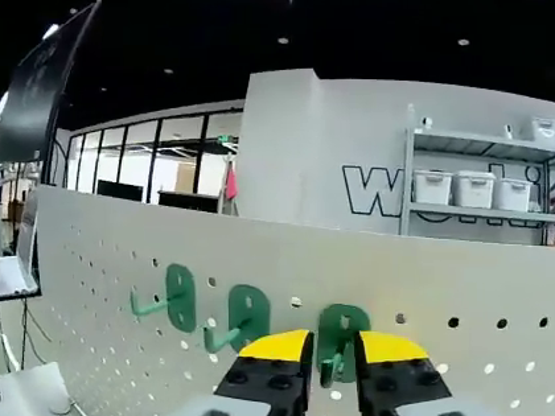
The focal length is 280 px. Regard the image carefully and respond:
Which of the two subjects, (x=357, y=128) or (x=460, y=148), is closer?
(x=460, y=148)

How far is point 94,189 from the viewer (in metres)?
4.792

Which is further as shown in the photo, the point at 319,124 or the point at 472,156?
the point at 319,124

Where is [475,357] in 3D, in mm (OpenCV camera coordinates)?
(92, 75, 96)

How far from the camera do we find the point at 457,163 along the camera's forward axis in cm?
210.3

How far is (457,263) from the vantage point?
0.104 meters

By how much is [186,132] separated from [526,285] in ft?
14.295

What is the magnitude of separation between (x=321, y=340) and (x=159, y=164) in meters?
4.590

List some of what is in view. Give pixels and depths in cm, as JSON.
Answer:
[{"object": "pegboard", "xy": [485, 338], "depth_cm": 9.5}]

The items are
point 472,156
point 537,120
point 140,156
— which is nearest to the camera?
point 537,120

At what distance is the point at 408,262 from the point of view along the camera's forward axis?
11.3 centimetres

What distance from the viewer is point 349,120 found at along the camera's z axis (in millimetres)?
2583

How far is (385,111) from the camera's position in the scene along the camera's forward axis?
2.446 metres

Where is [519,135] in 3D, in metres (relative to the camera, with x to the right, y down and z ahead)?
(2.239, -0.691, 1.825)

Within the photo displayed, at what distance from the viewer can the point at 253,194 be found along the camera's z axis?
2765mm

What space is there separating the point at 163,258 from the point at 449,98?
112.82 inches

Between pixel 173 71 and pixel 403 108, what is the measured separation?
2.787 m

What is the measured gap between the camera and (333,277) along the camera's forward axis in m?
0.127
